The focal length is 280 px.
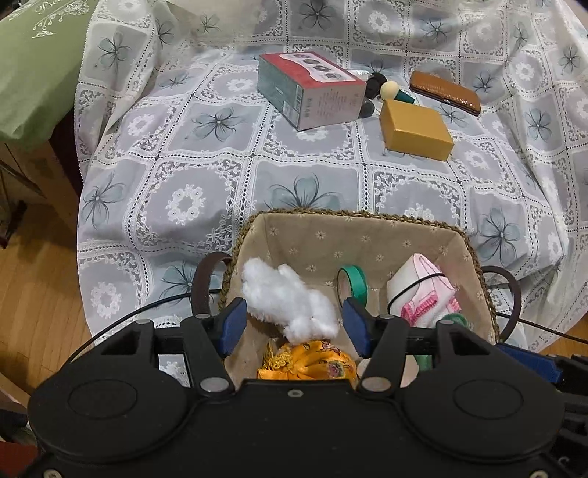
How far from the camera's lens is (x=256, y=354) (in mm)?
211

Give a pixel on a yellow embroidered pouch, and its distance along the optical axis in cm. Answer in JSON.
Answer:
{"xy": [309, 362], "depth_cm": 20.6}

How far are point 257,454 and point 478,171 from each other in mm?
394

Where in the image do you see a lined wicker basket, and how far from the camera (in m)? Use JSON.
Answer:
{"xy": [368, 235], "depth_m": 0.268}

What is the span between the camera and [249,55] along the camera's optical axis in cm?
48.5

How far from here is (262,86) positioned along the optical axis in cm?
37.1

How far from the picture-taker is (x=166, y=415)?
0.044 meters

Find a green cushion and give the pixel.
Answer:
(33,66)

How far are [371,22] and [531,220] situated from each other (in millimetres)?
446

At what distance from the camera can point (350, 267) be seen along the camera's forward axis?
276 mm

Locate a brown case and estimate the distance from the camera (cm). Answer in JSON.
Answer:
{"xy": [445, 92], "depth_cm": 42.1}

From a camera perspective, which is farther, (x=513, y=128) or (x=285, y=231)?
(x=513, y=128)

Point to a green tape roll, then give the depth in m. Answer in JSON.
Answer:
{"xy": [355, 285], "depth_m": 0.259}

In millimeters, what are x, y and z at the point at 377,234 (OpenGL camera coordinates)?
(82, 5, -267)

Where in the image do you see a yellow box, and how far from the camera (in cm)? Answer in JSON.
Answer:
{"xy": [415, 131], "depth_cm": 29.7}

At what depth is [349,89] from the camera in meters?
0.307

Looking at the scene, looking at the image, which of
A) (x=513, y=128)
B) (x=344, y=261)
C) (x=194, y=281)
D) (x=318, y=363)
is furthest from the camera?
(x=513, y=128)

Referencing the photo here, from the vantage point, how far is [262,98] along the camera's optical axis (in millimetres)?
375

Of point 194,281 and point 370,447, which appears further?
point 194,281

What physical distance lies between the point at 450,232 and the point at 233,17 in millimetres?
559

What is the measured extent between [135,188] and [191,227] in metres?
0.095

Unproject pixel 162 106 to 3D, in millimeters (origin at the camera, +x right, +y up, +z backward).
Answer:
(-200, 200, -342)

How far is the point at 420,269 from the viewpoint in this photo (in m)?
0.250
